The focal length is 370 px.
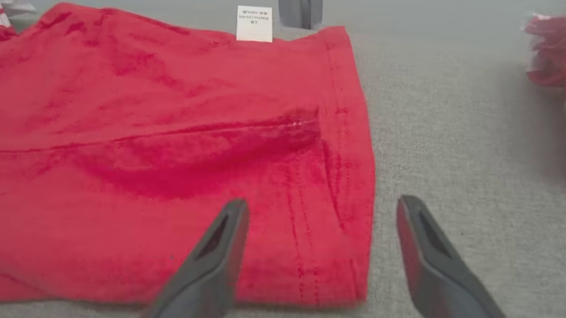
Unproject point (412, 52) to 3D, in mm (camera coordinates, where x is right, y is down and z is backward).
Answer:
(99, -81, -277)

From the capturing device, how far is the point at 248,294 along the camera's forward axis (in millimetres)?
126

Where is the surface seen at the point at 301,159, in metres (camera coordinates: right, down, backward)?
(0.008, 0.000, -0.166)

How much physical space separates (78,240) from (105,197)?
0.071 feet

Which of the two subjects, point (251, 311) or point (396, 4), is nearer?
point (251, 311)

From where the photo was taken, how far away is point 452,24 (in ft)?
1.727

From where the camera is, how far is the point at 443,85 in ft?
0.763

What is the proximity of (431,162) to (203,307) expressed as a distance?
0.135m

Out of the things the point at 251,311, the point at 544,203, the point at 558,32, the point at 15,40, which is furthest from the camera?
the point at 15,40

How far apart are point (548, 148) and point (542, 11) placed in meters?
0.420

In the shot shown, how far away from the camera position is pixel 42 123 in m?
0.201

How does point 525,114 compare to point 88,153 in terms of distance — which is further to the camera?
point 525,114

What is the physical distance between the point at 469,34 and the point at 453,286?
1.823 ft

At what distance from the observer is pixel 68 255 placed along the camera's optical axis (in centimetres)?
13.4

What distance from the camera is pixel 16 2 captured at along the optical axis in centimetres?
29.6

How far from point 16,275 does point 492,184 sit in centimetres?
19.4

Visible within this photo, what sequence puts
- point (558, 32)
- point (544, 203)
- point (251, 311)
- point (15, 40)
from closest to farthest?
point (251, 311)
point (544, 203)
point (558, 32)
point (15, 40)

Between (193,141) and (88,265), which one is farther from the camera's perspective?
(193,141)

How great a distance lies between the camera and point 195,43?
0.260 metres

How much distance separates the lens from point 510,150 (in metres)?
0.180

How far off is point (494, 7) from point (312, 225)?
1.684ft

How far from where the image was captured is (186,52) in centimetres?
25.3

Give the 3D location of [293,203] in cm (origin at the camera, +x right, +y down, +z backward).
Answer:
(0.4, 1.8, -14.8)
